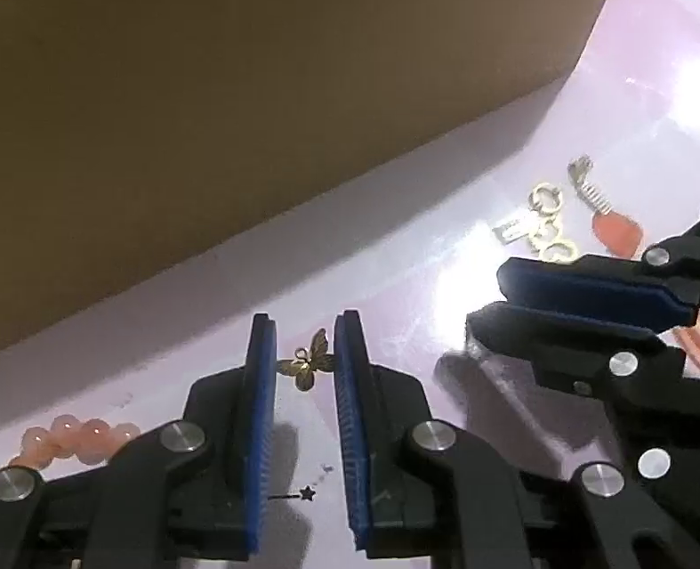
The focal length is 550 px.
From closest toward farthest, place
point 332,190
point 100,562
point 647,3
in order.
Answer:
point 100,562 → point 332,190 → point 647,3

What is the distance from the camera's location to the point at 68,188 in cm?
10.7

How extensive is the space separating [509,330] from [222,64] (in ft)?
0.32

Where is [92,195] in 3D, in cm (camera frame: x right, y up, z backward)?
(-5.9, 1.9, -11.4)

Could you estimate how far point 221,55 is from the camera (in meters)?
0.10

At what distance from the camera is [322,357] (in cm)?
12.4

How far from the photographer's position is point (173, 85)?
10.2 cm

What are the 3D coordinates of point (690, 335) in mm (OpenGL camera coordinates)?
(121, -22, -168)

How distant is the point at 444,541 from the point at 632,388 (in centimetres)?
6.4

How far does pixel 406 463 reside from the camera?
0.08 metres

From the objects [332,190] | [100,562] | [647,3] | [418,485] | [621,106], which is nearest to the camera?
[100,562]

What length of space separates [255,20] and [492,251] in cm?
11.0

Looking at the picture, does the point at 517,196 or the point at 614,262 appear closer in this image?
the point at 614,262

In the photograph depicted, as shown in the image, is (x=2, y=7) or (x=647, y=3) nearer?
(x=2, y=7)

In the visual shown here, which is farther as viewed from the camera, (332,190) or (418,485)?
(332,190)

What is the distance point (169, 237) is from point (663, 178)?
19.3 cm

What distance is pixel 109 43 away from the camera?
0.273ft

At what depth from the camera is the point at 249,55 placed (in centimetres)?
10.7

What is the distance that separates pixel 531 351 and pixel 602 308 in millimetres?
22

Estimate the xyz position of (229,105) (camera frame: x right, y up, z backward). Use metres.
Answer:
(-0.027, 0.040, -0.117)

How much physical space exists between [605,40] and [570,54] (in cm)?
5.1

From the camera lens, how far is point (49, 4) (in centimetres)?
6.9

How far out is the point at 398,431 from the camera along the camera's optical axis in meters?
0.09
